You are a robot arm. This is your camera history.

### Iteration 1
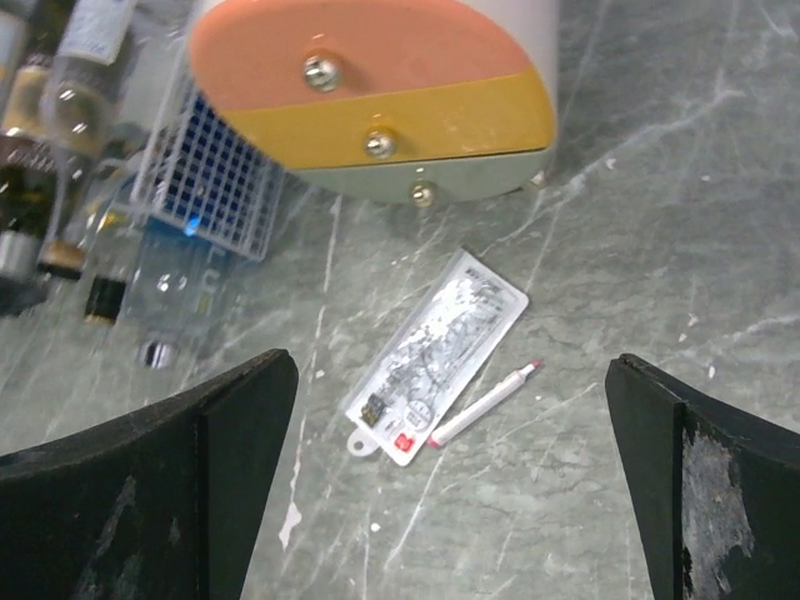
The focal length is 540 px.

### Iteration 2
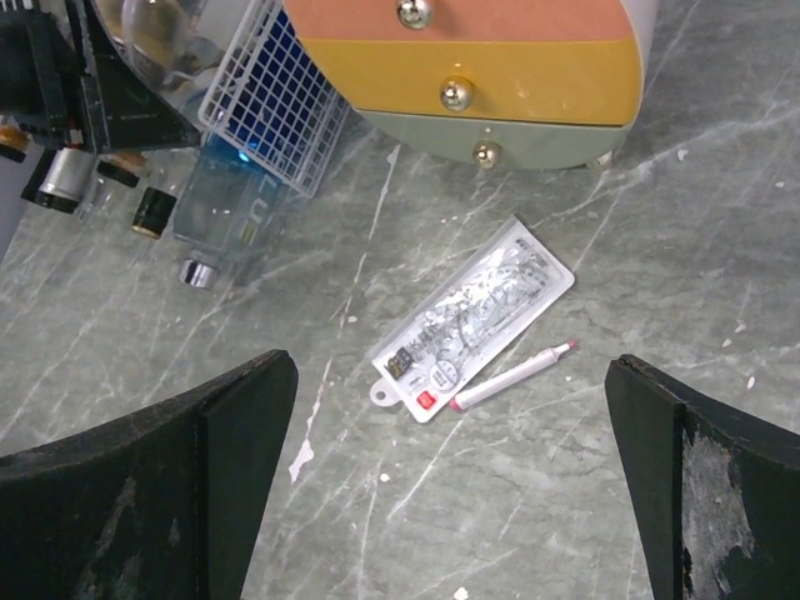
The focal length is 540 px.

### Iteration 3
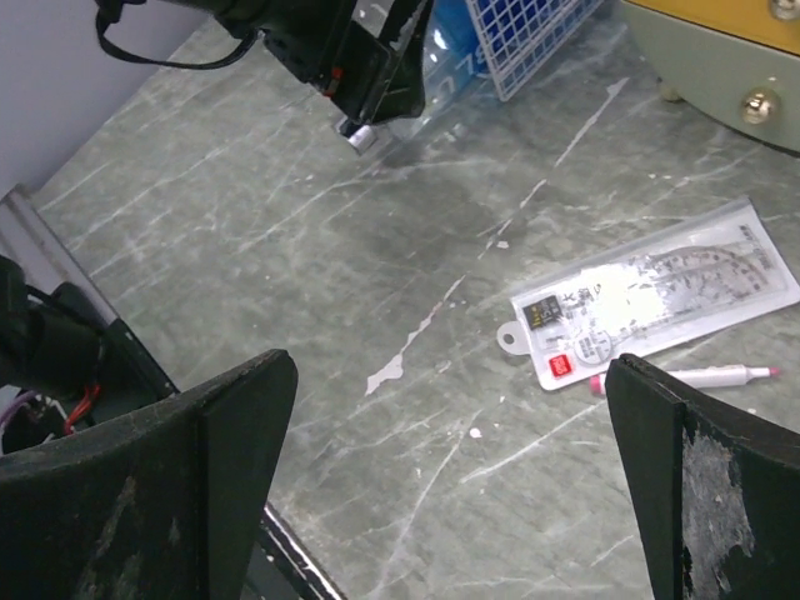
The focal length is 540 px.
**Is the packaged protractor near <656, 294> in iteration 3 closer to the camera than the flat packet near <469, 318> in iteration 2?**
Yes.

